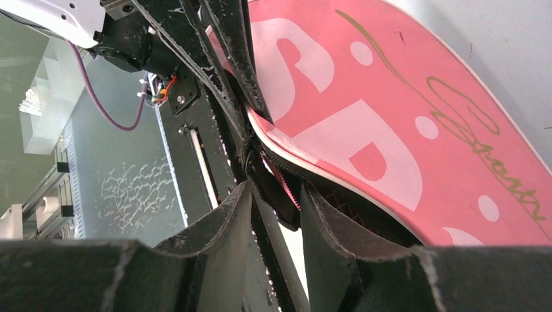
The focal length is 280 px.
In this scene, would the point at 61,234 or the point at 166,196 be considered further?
the point at 61,234

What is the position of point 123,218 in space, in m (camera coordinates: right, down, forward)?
(-0.311, 0.124, 0.559)

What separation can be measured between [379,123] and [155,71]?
1.429ft

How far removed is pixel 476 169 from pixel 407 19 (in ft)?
0.439

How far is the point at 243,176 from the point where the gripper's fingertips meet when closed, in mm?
276

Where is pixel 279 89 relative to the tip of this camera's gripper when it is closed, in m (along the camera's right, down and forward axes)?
(0.002, -0.057, 0.017)

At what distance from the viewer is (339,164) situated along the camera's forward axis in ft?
0.502

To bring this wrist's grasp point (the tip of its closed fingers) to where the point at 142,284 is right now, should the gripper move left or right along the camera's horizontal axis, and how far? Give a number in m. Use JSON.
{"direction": "left", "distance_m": 0.016}

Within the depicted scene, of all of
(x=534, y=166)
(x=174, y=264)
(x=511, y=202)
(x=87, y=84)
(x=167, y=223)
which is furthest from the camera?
(x=167, y=223)

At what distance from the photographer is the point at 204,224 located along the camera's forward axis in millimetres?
89

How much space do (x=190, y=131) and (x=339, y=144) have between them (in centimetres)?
36.9

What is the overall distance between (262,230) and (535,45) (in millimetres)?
348

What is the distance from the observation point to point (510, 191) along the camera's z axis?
197 millimetres

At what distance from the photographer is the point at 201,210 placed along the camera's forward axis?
0.441 metres

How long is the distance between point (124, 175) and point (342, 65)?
537mm

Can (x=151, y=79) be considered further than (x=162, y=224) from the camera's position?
Yes

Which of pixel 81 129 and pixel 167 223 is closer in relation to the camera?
pixel 167 223

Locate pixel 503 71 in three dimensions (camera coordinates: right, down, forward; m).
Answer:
(0.206, -0.078, 0.254)

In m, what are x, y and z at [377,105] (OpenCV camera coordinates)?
(0.066, -0.034, 0.186)

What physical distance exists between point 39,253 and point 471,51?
1.115ft

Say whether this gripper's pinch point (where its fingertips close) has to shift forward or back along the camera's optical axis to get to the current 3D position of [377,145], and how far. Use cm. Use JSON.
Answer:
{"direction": "forward", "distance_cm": 2.2}

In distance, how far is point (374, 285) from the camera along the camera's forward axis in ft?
0.152

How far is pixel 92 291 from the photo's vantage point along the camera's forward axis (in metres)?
0.030

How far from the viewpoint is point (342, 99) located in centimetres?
17.9

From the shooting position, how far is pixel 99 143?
649mm

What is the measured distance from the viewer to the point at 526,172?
0.692 feet

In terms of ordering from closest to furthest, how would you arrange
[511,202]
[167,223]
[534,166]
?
[511,202]
[534,166]
[167,223]
